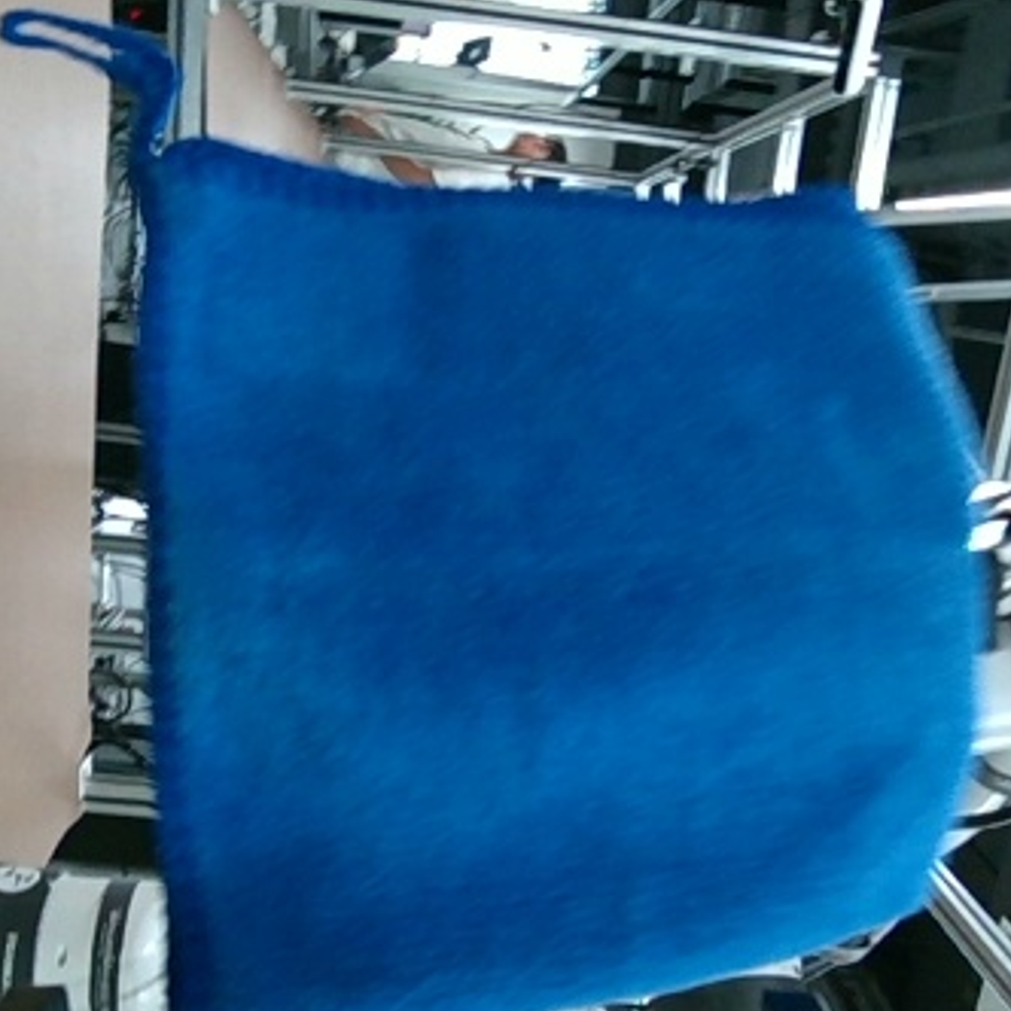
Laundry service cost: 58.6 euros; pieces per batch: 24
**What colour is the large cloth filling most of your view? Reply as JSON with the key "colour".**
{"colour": "blue"}

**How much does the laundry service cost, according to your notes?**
The laundry service costs 58.6 euros.

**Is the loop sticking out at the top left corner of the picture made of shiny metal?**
No, it's made of fabric.

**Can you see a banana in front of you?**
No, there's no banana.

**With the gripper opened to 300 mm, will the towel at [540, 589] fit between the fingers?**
yes

